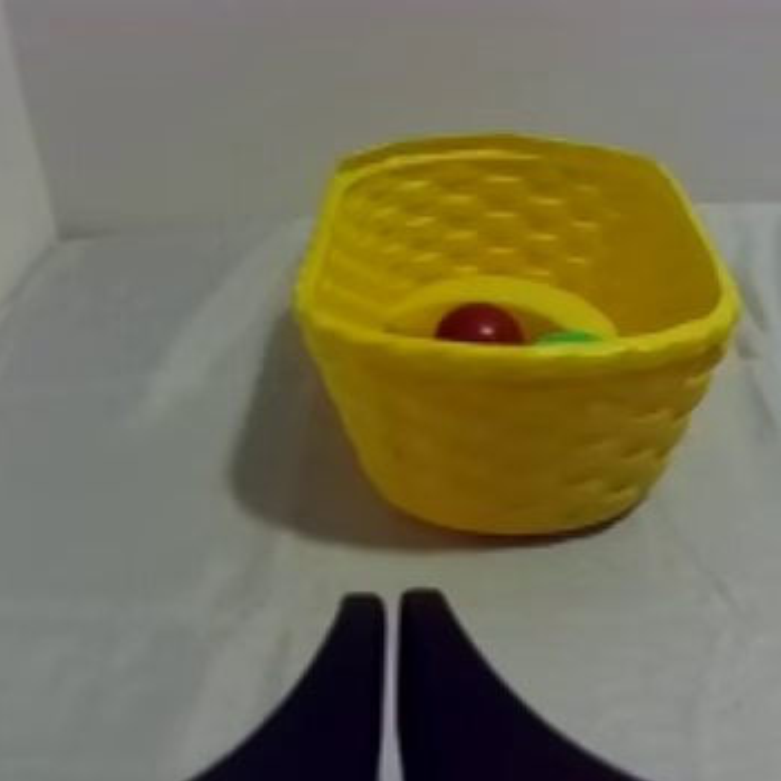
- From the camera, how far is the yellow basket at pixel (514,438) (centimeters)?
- 34.5 cm.
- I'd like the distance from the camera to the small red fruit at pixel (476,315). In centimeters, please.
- 46.4 cm.
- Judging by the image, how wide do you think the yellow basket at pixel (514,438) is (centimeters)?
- 17.2 cm.
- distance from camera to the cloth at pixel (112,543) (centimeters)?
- 41.9 cm.
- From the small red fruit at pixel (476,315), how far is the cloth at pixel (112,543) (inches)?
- 8.9 in.
